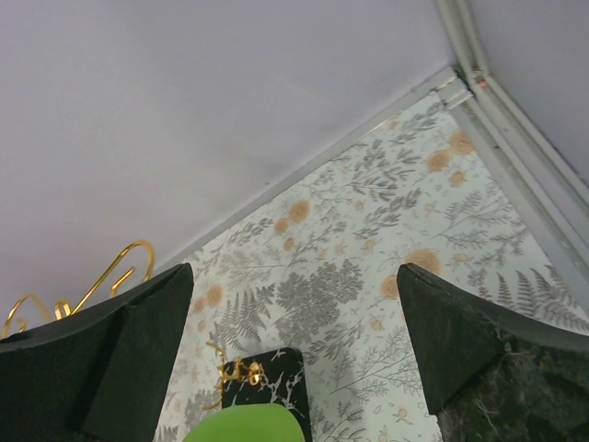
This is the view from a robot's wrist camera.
Query: I need to know which is nearer the camera, point (x=109, y=226) or point (x=502, y=403). Format: JSON
Result: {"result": "point (x=502, y=403)"}
Query: Okay, point (x=230, y=297) versus point (x=341, y=212): which one's closer to the camera? Format: JSON
Result: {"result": "point (x=341, y=212)"}
Query: From where this photo was taken, how far away is point (x=200, y=263) (cm)? Format: JSON
Result: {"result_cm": 69.0}
Query: How far away from the viewer does point (x=248, y=238) sit (cm)? Format: JSON
Result: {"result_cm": 63.1}
Query: Please report the distance between the lens and point (x=23, y=102). Answer in cm. Format: JSON
Result: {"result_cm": 42.6}
